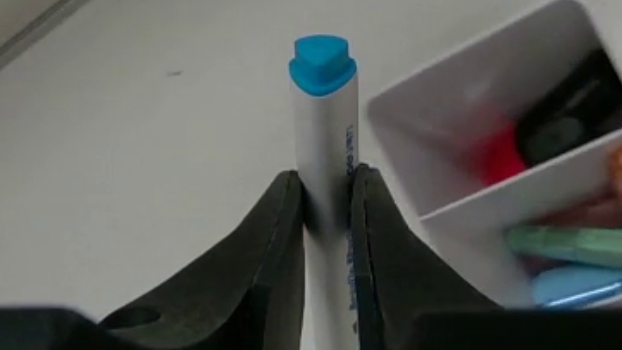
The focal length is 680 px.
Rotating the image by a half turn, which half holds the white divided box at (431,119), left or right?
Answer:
left
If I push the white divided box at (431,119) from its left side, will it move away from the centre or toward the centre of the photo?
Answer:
away from the centre
